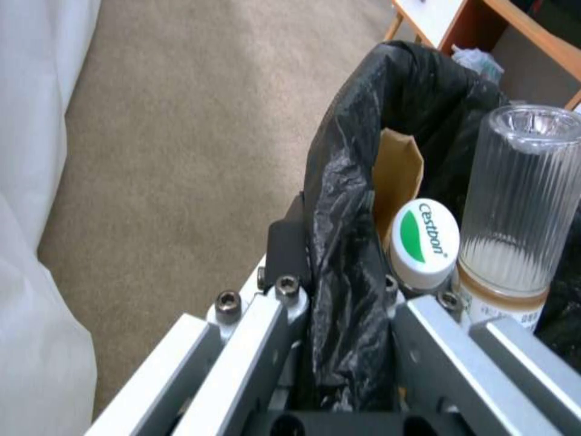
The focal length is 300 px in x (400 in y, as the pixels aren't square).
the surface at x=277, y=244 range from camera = 107 millimeters.
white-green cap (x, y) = x=423, y=241
